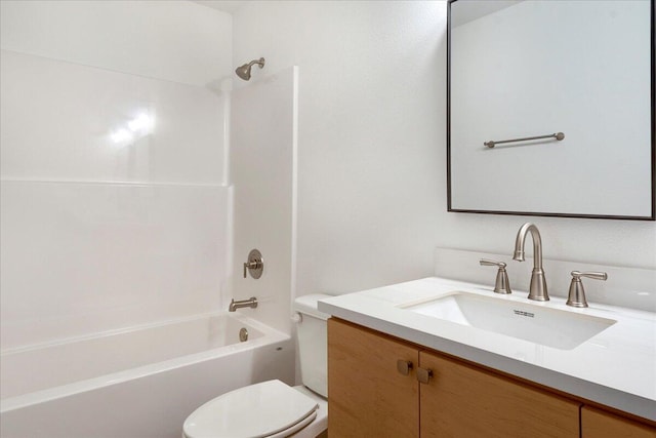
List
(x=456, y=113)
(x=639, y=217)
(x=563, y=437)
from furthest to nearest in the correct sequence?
1. (x=456, y=113)
2. (x=639, y=217)
3. (x=563, y=437)

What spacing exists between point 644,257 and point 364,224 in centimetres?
98

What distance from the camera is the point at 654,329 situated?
0.84m

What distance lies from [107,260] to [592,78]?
2.30 meters

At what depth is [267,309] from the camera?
226 centimetres

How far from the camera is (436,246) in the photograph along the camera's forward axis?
1.47 m

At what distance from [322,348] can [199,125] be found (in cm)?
165

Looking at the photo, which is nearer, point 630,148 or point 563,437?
point 563,437

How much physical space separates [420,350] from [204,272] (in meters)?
1.96

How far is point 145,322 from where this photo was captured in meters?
2.29

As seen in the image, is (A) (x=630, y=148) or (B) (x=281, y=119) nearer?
(A) (x=630, y=148)

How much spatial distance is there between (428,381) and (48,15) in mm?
2435

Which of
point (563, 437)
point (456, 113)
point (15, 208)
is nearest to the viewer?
point (563, 437)

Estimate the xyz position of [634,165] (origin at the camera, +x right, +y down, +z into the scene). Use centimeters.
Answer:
(78, -13, 101)

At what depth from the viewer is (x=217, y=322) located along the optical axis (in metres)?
2.47

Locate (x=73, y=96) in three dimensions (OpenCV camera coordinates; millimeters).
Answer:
(-1335, -640, 2092)

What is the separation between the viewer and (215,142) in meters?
2.62

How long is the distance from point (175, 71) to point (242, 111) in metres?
0.46

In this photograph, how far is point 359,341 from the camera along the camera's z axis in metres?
0.99

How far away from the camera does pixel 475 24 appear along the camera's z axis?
1340mm

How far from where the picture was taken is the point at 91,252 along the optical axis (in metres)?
2.13

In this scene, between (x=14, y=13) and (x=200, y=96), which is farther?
(x=200, y=96)

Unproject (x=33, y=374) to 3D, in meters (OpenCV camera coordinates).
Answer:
(-1.40, 0.74, 1.89)
